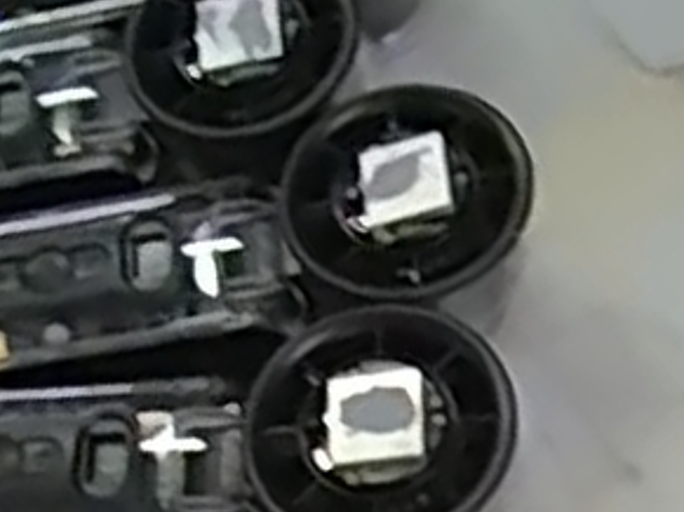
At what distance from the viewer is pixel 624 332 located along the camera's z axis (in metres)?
0.416

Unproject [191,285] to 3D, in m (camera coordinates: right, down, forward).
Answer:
(-0.036, 0.007, 0.403)

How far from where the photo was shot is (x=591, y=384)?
407mm

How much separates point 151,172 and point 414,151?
3.03 inches

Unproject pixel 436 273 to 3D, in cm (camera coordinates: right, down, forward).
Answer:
(2.1, 0.4, 37.7)

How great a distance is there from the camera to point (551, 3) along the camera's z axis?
47.8 centimetres

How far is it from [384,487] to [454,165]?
80 millimetres

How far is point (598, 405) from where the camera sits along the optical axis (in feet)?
1.329

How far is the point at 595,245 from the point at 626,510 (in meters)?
0.072

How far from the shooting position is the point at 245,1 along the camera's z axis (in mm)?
412

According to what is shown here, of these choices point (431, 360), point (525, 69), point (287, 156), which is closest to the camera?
point (431, 360)

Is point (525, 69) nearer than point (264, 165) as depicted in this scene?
No

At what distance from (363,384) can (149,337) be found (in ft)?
0.213

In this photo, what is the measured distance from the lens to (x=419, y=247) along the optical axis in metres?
0.378

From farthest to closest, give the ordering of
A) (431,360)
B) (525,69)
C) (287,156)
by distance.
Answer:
1. (525,69)
2. (287,156)
3. (431,360)

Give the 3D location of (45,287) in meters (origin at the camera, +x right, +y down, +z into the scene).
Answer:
(-0.070, 0.008, 0.395)

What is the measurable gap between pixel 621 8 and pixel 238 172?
135mm

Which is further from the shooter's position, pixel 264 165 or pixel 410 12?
pixel 410 12

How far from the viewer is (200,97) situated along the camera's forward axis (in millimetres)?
409

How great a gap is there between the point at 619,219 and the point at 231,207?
10.4cm

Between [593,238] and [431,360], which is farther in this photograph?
[593,238]

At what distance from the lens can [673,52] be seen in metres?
0.471

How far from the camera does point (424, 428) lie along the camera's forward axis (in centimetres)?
35.0
